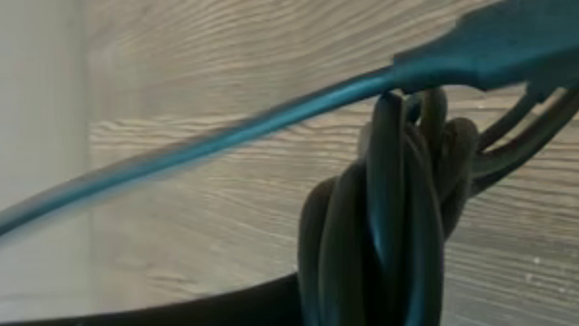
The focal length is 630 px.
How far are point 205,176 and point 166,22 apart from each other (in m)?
0.176

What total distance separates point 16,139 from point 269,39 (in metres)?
0.484

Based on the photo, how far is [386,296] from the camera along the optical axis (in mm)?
81

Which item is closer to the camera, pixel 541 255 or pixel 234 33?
pixel 541 255

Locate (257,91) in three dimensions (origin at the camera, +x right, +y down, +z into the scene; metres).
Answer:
(-0.024, -0.059, 0.531)

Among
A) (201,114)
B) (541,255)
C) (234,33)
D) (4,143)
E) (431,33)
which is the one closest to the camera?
(541,255)

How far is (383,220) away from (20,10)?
876 mm

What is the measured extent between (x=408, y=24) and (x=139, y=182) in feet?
1.509

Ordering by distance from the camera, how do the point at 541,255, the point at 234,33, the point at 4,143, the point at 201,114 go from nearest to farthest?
the point at 541,255
the point at 234,33
the point at 201,114
the point at 4,143

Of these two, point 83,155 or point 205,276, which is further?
point 83,155

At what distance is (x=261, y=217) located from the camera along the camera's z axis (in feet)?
1.758

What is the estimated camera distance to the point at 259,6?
522 mm

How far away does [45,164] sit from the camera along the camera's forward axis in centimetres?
88.4

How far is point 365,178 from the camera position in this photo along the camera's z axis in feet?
0.304

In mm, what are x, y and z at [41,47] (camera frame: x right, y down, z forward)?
(-319, -153, 878)

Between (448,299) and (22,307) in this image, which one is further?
(22,307)

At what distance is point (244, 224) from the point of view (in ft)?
1.842

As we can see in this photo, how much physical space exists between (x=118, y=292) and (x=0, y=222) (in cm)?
17.2

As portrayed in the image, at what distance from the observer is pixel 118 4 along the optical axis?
78.3 cm

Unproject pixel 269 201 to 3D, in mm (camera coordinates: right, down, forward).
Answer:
(-14, 32, 526)

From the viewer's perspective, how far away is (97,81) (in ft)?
2.832

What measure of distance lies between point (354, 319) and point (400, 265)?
0.034 ft

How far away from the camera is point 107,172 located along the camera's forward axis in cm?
84.1
